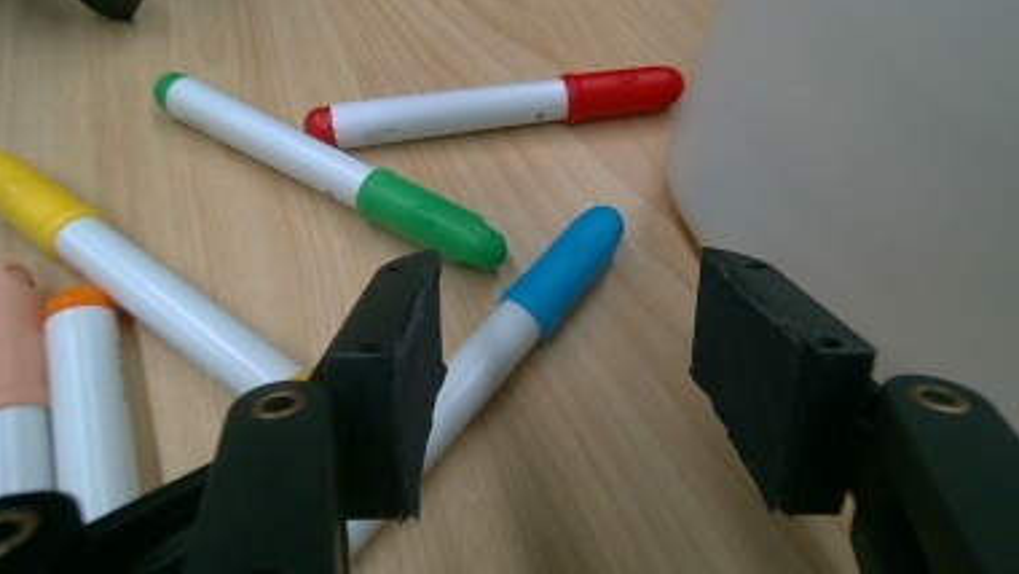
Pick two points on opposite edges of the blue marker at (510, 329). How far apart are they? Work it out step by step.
True span ≈ 1.4 cm
Edge pixels: (490, 311), (530, 347)
Span in pixels = √((530 − 490)² + (347 − 311)²) = 54 px
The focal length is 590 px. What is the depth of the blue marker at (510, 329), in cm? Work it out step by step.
Distance from the camera = focal length × true span ÷ span in pixels = 590 × 1.4 ÷ 54 = 15.3 cm
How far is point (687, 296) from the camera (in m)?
0.179
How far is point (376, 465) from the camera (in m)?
0.073
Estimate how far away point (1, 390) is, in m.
0.133
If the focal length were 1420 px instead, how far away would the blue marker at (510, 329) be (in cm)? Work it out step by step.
Distance from the camera = focal length × true span ÷ span in pixels = 1420 × 1.4 ÷ 54 = 36.8 cm
